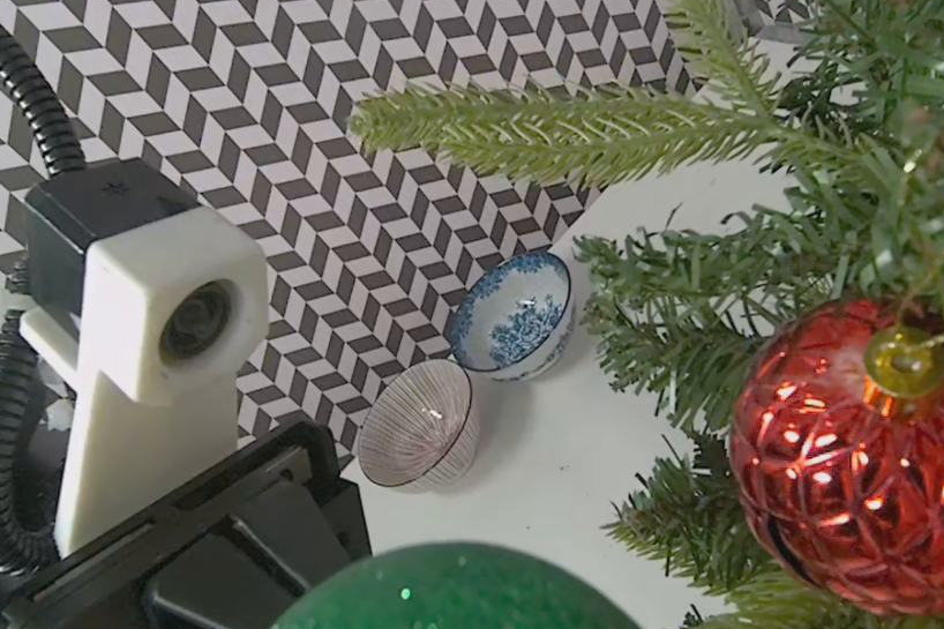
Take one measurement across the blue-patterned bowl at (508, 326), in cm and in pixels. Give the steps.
Physical size ≈ 12.5 cm
Edge pixels: (479, 374), (558, 256)
Size in the image = √((558 − 479)² + (374 − 256)²) = 142 px
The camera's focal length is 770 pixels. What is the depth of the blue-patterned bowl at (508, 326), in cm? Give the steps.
Depth = focal length × physical size / size in the image = 770 × 12.5 / 142 = 67.8 cm
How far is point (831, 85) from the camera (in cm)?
18.1
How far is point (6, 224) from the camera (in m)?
0.595
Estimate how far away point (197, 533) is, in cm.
19.0
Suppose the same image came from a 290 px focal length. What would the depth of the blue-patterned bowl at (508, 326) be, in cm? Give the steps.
Depth = focal length × physical size / size in the image = 290 × 12.5 / 142 = 25.5 cm
